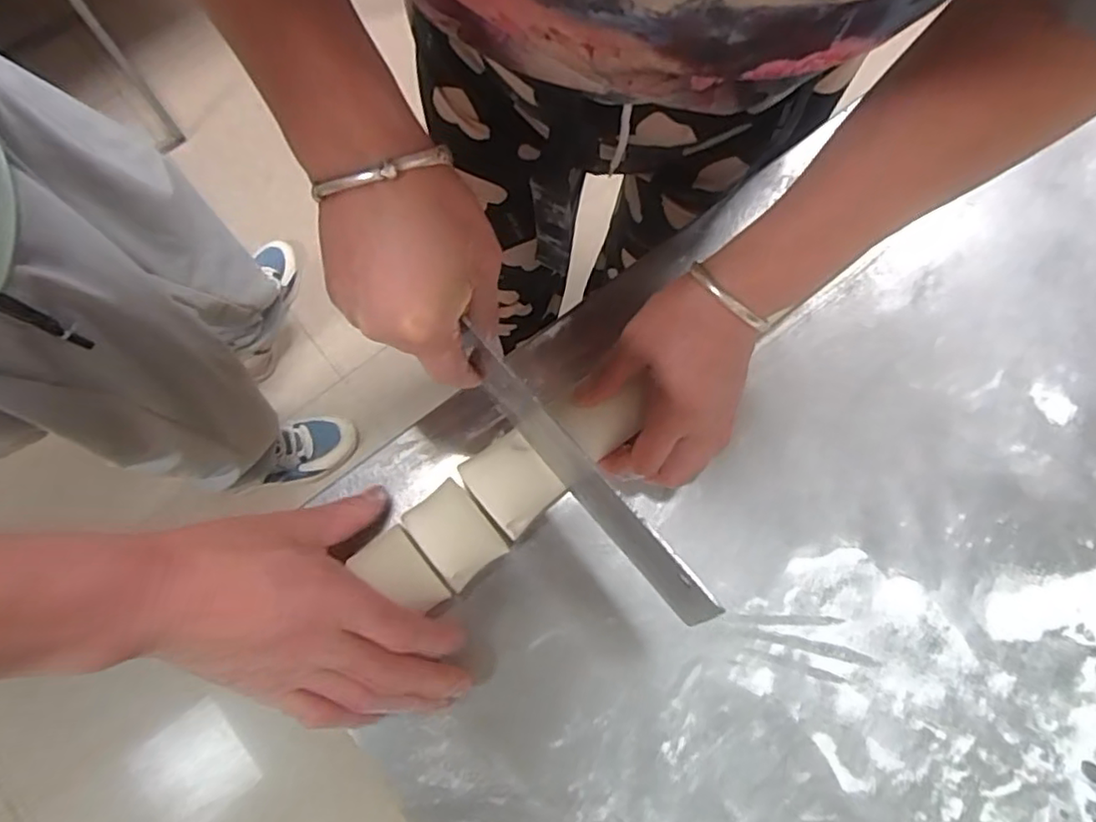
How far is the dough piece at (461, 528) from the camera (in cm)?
39.1
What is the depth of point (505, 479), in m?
0.378
